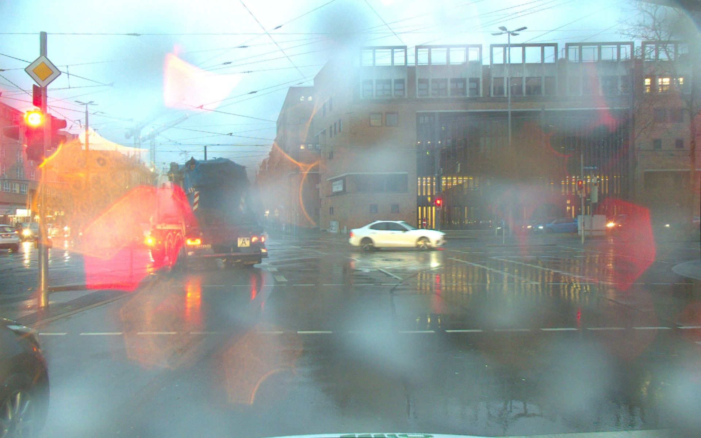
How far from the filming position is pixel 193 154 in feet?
60.4

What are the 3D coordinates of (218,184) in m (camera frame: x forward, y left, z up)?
(18.68, 4.37, 0.95)

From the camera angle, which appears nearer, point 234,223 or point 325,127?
point 234,223

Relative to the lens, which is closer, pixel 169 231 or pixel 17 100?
pixel 17 100

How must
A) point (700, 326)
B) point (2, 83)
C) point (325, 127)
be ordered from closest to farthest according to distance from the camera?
point (700, 326) → point (2, 83) → point (325, 127)

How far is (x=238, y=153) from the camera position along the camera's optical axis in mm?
18833

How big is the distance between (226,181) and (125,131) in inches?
307

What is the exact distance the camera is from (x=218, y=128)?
18.5m

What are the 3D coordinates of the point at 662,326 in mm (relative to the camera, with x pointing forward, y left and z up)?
(8580, -4450, -1539)

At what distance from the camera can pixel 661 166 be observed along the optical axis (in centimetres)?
6548

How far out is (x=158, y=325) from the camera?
22.0 m

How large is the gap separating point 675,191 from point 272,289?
60274 mm

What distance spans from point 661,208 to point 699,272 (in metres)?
53.6

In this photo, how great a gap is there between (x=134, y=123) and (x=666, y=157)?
66791mm

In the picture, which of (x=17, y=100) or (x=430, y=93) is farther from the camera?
(x=430, y=93)

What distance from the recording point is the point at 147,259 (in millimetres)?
17842

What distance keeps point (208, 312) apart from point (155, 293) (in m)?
7.10

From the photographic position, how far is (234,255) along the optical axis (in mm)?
18176

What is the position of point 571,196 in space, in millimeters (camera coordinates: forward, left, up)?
(63284, -23131, 1899)

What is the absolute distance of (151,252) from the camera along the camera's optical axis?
17749mm

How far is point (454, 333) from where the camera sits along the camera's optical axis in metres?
7.92

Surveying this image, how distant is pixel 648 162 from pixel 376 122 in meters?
31.6

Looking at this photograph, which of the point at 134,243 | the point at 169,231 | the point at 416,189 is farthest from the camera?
the point at 416,189
